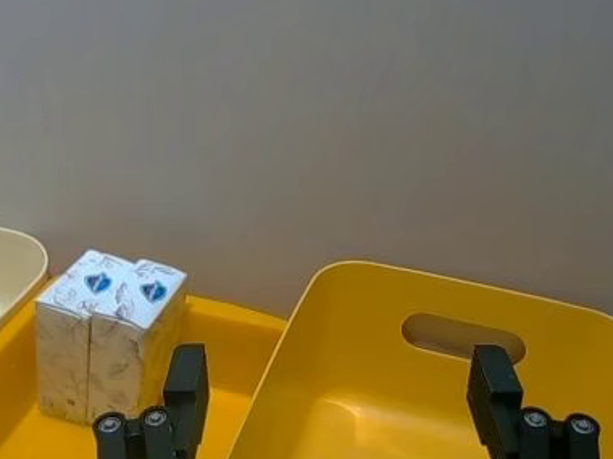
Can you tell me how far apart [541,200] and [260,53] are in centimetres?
18.2

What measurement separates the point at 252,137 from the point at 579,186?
7.57 inches

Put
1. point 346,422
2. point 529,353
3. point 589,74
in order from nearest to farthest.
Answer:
point 589,74 < point 529,353 < point 346,422

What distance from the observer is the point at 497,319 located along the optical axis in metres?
0.405

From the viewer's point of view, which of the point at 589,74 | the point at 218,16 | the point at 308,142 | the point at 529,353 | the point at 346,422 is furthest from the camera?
the point at 346,422

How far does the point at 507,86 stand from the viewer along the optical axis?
1.113 ft

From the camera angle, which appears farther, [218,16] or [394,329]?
[394,329]

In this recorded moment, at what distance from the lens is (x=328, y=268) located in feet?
1.320

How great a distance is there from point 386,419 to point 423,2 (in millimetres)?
278

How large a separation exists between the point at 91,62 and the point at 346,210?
0.183 metres

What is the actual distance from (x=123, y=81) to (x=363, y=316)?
0.215 meters

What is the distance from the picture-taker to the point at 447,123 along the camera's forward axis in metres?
0.357

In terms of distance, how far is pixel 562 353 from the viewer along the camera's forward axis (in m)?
0.404

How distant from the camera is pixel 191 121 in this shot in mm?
395

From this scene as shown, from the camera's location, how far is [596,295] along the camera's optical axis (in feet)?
1.275

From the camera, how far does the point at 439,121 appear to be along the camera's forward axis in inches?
14.09

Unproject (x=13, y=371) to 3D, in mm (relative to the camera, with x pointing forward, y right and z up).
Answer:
(393, -184, -89)

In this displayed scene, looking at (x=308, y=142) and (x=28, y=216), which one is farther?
(x=28, y=216)

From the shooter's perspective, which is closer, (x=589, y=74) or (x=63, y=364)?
(x=589, y=74)

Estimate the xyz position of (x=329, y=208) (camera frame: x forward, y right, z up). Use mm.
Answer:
(403, 15, 13)

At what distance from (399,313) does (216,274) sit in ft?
0.428

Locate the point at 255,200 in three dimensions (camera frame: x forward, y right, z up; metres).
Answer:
(0.412, -0.033, 0.019)

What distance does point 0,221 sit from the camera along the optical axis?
1.551ft
